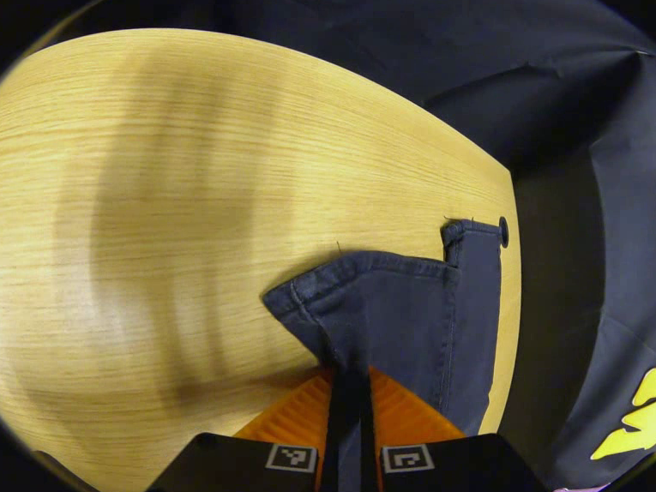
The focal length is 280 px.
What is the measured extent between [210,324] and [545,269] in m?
0.535

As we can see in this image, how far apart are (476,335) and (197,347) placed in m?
0.271

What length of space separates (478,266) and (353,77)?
9.68 inches

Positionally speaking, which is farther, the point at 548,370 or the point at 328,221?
the point at 548,370

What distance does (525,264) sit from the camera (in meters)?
0.431

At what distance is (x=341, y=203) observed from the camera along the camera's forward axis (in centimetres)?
16.2

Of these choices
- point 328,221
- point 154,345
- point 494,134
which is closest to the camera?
point 154,345

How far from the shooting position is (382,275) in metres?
0.168

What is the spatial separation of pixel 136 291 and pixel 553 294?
570 mm

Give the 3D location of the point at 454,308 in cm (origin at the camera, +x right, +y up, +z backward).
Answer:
(11.4, -6.3, -22.3)

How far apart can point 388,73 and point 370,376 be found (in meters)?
0.634

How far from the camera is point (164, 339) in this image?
0.308 feet

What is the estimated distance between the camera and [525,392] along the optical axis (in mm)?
390

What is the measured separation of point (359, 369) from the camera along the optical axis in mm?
142

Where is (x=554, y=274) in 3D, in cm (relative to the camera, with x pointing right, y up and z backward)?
(41.0, -5.2, -37.3)

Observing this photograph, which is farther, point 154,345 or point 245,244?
point 245,244

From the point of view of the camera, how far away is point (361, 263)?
154mm

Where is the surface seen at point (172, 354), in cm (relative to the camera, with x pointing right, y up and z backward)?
(-6.8, -5.0, -9.5)

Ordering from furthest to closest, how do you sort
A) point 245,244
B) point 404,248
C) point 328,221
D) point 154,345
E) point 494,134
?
point 494,134 → point 404,248 → point 328,221 → point 245,244 → point 154,345

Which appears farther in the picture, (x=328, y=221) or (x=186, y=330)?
(x=328, y=221)

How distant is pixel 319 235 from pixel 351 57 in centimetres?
56.2

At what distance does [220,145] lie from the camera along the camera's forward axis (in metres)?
0.117

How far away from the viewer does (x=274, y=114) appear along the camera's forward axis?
0.447 ft
